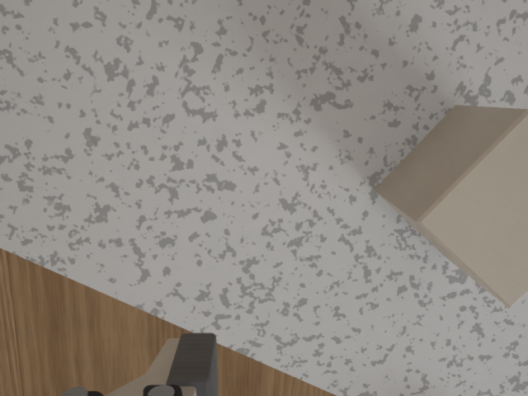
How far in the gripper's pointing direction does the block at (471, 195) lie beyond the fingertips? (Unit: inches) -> 2.6 inches.
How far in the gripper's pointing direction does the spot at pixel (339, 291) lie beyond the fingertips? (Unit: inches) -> 4.8 inches.
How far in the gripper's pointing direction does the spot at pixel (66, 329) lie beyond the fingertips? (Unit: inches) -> 4.7 inches.
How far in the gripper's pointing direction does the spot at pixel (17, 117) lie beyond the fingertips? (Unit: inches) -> 4.6 inches.
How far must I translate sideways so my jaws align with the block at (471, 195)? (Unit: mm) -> 49 millimeters to the right.
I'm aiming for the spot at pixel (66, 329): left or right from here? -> Left.
